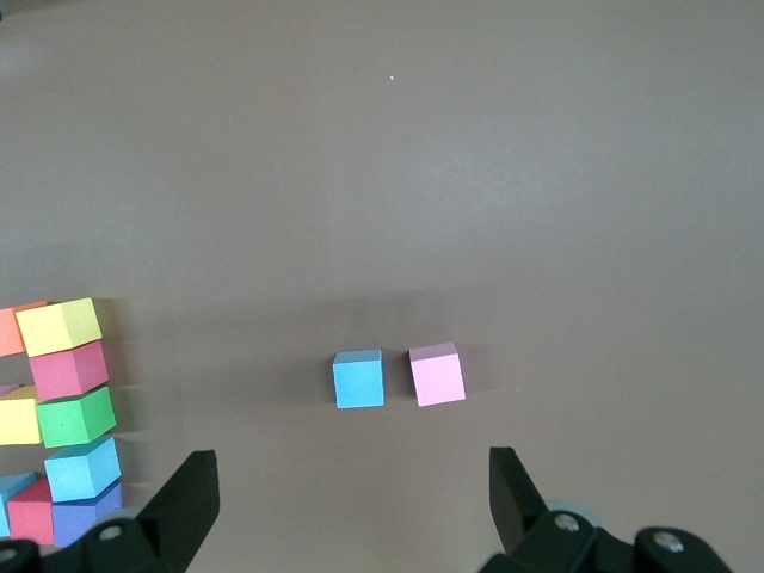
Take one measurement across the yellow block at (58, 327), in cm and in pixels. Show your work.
True size ≈ 5.8 cm
Opposite edges: (54, 305), (63, 349)
Apparent size = sqrt((63 - 54)^2 + (349 - 305)^2) = 45 px
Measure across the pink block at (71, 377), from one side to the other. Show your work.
True size ≈ 5.9 cm
Opposite edges: (64, 351), (76, 395)
Apparent size = sqrt((76 - 64)^2 + (395 - 351)^2) = 46 px
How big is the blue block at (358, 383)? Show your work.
True size ≈ 7.1 cm
Opposite edges: (356, 351), (360, 406)
Apparent size = sqrt((360 - 356)^2 + (406 - 351)^2) = 55 px
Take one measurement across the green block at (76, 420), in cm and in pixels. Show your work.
True size ≈ 6.2 cm
Opposite edges: (71, 398), (83, 444)
Apparent size = sqrt((83 - 71)^2 + (444 - 398)^2) = 48 px
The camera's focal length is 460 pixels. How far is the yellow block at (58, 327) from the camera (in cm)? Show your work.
Distance = focal length * true size / apparent size = 460 * 5.8 / 45 = 59.3 cm
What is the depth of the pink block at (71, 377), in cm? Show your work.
Distance = focal length * true size / apparent size = 460 * 5.9 / 46 = 59.0 cm
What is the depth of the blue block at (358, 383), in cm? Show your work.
Distance = focal length * true size / apparent size = 460 * 7.1 / 55 = 59.4 cm
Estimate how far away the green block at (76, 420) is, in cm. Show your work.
Distance = focal length * true size / apparent size = 460 * 6.2 / 48 = 59.4 cm
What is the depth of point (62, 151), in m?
0.625
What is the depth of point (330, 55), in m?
0.594
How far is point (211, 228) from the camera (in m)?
0.630
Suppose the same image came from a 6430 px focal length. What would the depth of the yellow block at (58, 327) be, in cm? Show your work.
Distance = focal length * true size / apparent size = 6430 * 5.8 / 45 = 828.8 cm
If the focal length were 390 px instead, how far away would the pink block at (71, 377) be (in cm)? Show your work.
Distance = focal length * true size / apparent size = 390 * 5.9 / 46 = 50.0 cm
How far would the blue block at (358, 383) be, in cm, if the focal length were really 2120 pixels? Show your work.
Distance = focal length * true size / apparent size = 2120 * 7.1 / 55 = 273.7 cm
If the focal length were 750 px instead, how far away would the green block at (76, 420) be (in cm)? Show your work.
Distance = focal length * true size / apparent size = 750 * 6.2 / 48 = 96.9 cm
